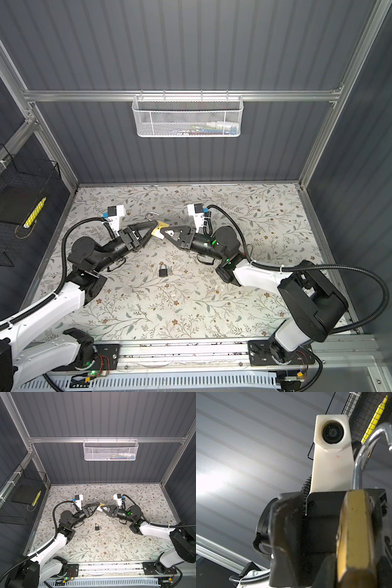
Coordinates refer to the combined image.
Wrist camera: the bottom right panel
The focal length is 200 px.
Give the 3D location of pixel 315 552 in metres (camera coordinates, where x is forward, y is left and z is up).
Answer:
(0.181, -0.020, -0.048)

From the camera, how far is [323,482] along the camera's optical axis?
19.7 cm

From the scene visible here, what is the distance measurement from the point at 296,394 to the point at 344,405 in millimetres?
153

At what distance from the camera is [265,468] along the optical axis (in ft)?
2.352

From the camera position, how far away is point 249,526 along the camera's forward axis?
2.602ft

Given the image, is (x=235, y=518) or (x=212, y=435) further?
(x=235, y=518)

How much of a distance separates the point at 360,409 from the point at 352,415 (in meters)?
0.031

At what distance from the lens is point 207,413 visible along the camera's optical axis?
0.728m

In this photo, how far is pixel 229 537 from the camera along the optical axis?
831 millimetres

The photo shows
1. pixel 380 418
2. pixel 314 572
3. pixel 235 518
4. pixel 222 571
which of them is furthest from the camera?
pixel 222 571

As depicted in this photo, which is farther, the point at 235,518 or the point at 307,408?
the point at 235,518

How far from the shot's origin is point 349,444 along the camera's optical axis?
7.45 inches

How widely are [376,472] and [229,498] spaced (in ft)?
1.639

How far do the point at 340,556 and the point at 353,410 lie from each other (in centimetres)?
55.3

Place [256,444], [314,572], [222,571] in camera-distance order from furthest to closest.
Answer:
[222,571]
[256,444]
[314,572]

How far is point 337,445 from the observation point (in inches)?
7.49

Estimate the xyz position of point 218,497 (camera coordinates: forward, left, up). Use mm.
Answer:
(801, 234, -15)

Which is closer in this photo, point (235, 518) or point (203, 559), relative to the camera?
point (235, 518)

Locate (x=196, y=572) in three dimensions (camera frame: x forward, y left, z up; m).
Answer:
(0.958, 0.332, -0.275)

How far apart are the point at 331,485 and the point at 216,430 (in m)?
0.630

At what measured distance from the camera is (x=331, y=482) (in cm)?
19.5

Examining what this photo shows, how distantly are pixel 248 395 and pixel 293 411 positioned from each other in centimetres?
14.7

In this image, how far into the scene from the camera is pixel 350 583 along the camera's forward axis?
69mm
